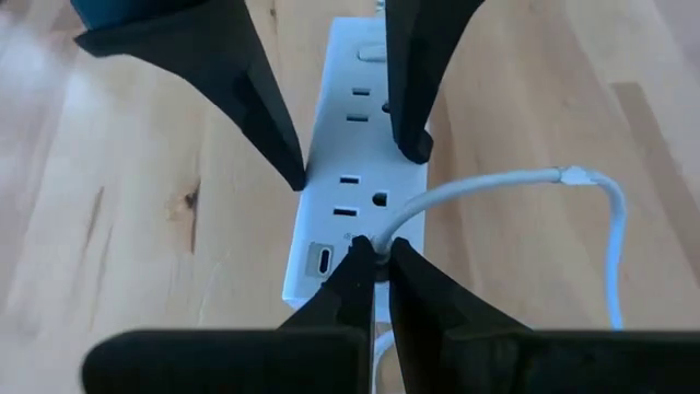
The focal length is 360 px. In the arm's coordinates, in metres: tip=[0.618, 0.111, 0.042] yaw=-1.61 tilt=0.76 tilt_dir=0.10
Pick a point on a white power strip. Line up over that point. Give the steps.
White power strip: pixel (365, 180)
Going straight down, the gripper lands at: (386, 278)
Gap right in the image ≈ -0.005 m
Gap up in the image ≈ 0.027 m
Image right, in the arm's axes = (cos(yaw), sin(yaw)) = (cos(-1.61), sin(-1.61)) = (-0.039, -0.999)
Image up, in the arm's axes = (-sin(yaw), cos(yaw)) = (0.999, -0.039)
Move = gap right × image right + gap up × image up = -0.005 × (-0.039, -0.999) + 0.027 × (0.999, -0.039) = (0.027, 0.004) m
New position = tip + move = (0.618, 0.111) + (0.027, 0.004) = (0.645, 0.115) m
Distance to move = √(0.027² + 0.004²) = 0.027 m
Lined up already (within 0.02 m)? 0.027 ≥ 0.02, so no
